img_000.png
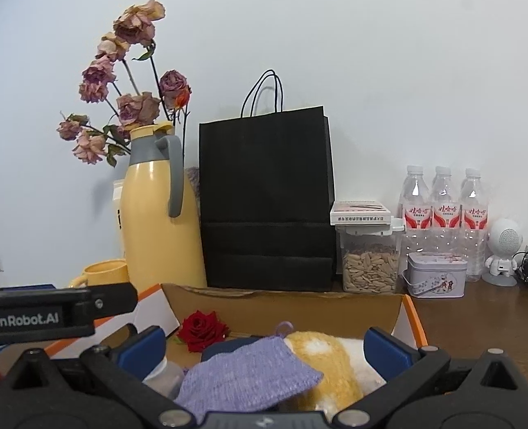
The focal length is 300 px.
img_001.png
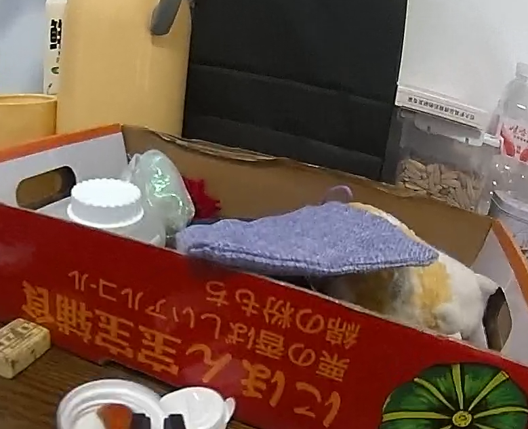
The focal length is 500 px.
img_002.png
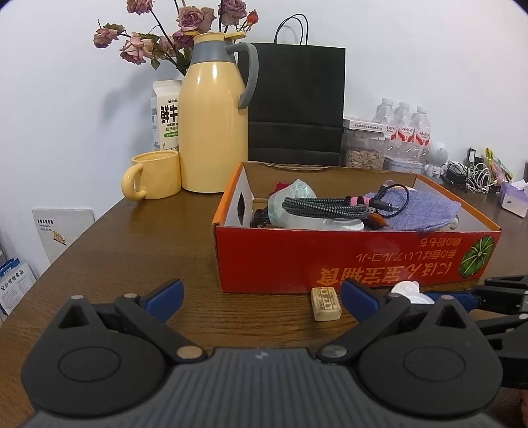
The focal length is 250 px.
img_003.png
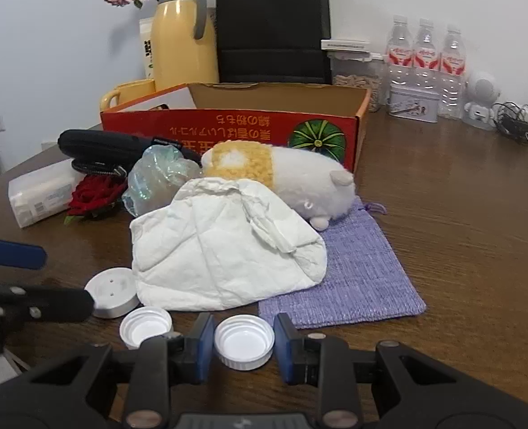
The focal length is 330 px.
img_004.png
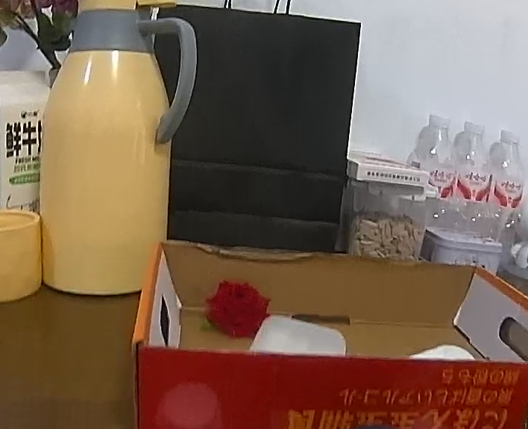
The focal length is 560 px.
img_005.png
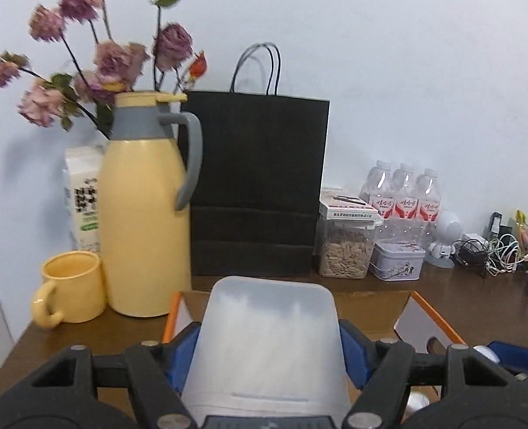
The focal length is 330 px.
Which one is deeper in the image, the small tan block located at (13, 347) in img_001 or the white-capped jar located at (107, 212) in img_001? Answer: The white-capped jar
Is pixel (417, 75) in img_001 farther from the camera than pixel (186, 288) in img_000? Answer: Yes
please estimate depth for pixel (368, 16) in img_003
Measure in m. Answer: Around 0.667 metres
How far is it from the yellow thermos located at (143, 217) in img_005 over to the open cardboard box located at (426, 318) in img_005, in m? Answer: Around 0.398 metres
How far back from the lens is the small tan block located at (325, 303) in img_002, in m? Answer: Around 0.196 metres
